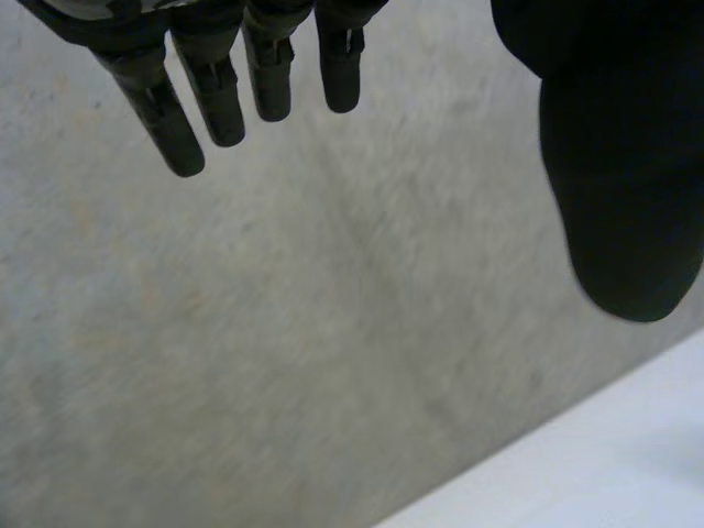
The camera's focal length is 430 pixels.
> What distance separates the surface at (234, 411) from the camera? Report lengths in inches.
24.4 in.
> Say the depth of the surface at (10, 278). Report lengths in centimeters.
58.5 cm.
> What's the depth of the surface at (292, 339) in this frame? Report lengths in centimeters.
64.9 cm.
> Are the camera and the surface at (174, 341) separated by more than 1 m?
No.
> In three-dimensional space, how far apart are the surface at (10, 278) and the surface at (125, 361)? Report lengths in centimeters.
19.1 cm.
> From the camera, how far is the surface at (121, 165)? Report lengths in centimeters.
63.3 cm.
